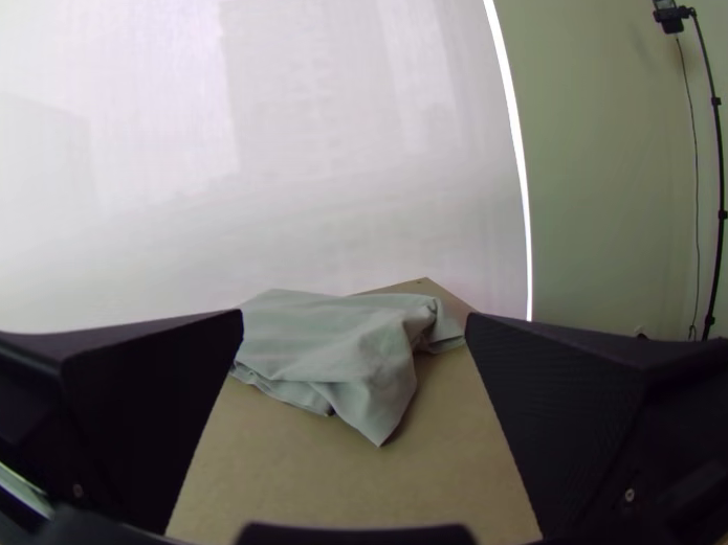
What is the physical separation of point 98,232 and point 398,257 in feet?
1.735

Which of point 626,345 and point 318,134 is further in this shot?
point 318,134

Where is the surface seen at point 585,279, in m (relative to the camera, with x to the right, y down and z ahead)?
(0.564, 0.034, 0.799)

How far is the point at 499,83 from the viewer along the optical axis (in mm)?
610

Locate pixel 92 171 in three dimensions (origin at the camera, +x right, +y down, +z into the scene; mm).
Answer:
(-454, -155, 458)

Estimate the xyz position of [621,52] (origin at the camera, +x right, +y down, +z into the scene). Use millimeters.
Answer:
(772, -612, 702)

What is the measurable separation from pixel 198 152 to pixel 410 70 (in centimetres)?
38.8

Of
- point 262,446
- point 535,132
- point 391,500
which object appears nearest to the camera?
point 391,500

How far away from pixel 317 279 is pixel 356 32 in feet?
1.423

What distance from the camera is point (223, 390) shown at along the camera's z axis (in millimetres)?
359

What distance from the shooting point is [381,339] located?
1.083 ft

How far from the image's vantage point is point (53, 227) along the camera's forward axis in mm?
457

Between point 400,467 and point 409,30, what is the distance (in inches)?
25.69

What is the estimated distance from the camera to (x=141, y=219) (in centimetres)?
50.2

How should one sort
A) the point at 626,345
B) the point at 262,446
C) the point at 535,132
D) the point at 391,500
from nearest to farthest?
the point at 626,345, the point at 391,500, the point at 262,446, the point at 535,132

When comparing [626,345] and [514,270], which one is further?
[514,270]

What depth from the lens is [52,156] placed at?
1.398 feet

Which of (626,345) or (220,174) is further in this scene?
(220,174)

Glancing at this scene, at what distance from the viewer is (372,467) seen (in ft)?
0.783

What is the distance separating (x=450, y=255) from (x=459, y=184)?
0.438ft

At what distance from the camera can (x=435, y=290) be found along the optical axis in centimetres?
54.8

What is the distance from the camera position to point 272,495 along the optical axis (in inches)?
8.58

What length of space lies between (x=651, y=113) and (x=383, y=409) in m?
1.184
